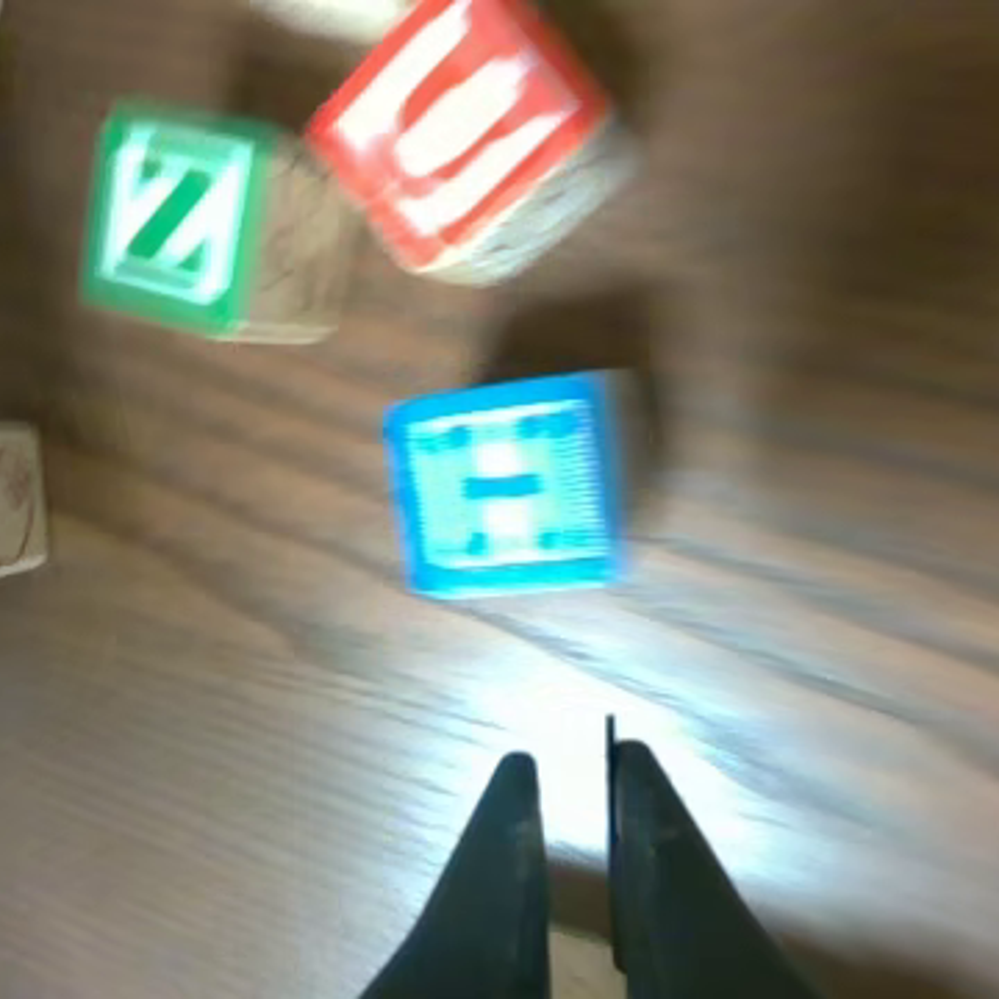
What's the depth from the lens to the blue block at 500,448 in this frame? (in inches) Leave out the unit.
5.0
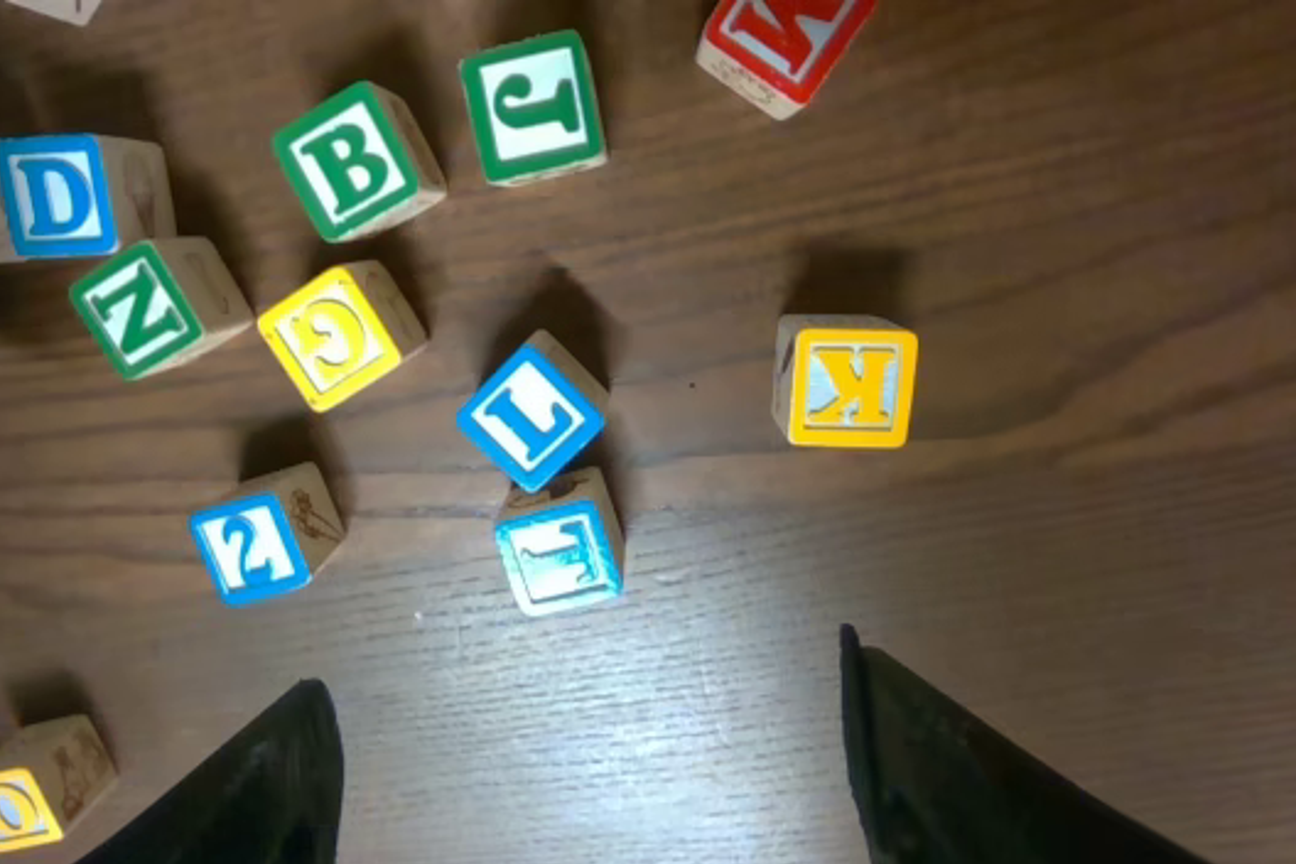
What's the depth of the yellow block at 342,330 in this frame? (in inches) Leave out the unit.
8.3
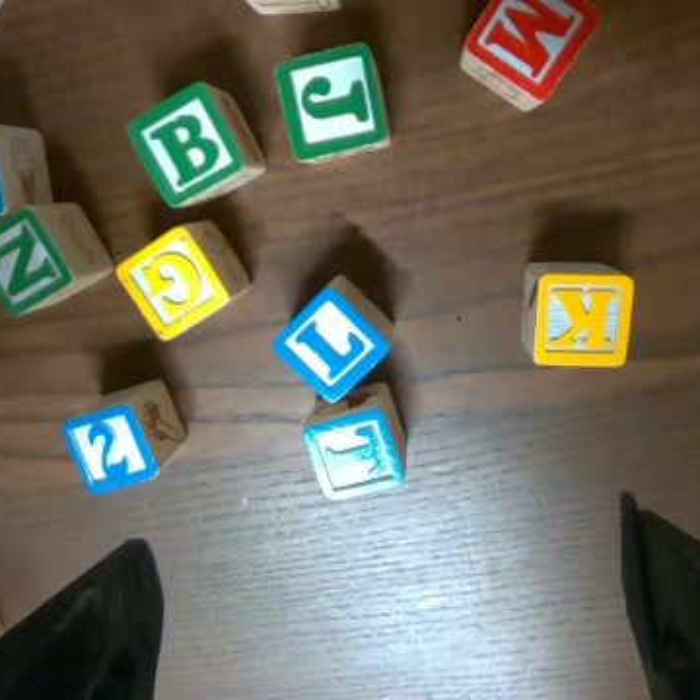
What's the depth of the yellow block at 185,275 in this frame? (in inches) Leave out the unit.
8.3
